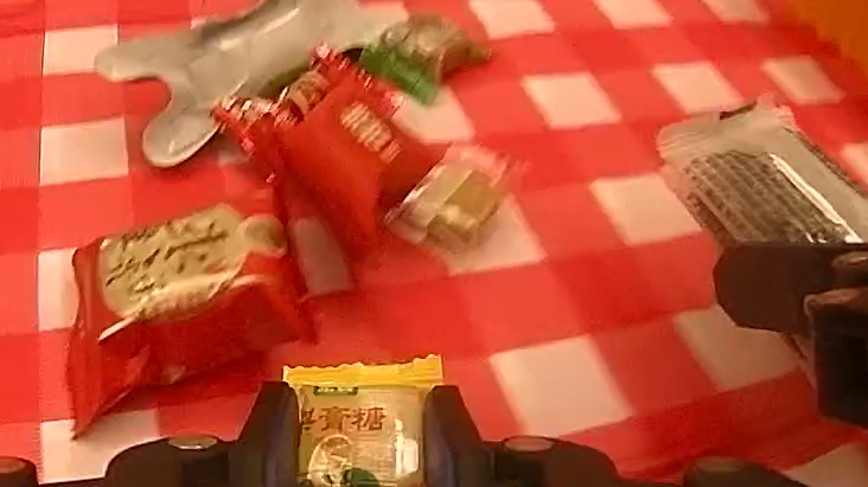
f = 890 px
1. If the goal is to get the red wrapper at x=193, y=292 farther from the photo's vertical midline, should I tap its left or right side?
Right
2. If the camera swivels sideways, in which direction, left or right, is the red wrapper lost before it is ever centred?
Right
